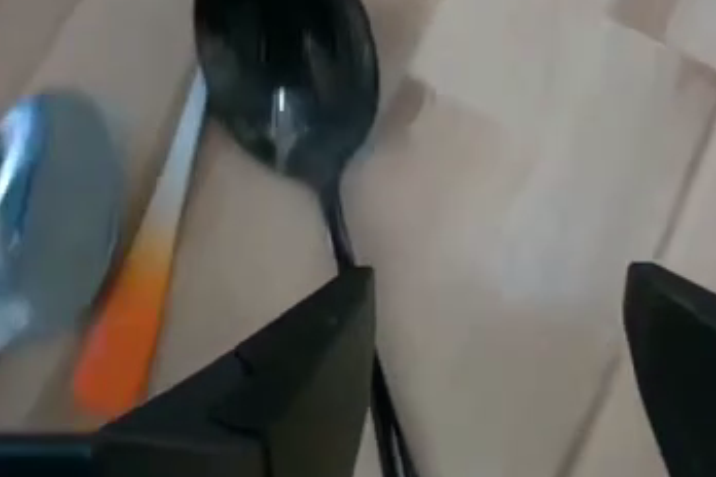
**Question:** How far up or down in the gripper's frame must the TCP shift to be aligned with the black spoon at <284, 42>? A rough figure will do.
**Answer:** up: 0.03 m

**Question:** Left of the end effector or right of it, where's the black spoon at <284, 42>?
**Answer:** left

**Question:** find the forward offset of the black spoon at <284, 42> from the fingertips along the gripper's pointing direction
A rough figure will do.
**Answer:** 0.07 m

